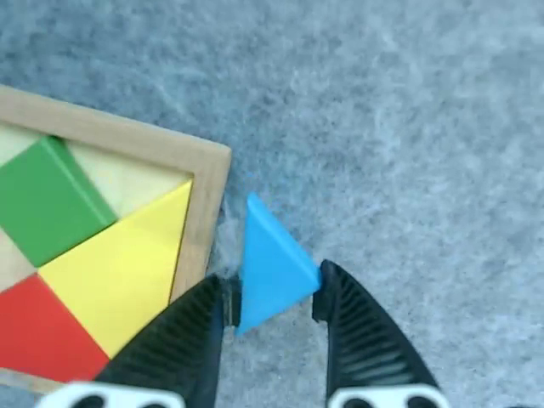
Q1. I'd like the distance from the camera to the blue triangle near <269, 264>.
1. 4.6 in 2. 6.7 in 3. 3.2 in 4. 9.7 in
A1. 1. 4.6 in

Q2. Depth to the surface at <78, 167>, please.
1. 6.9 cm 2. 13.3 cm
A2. 2. 13.3 cm

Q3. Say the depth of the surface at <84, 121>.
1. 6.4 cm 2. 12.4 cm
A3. 2. 12.4 cm

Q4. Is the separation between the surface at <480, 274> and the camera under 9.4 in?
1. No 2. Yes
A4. 2. Yes

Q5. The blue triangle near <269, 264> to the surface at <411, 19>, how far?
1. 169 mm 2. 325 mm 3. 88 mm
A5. 3. 88 mm

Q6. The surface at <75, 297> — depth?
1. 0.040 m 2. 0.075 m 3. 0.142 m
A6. 3. 0.142 m

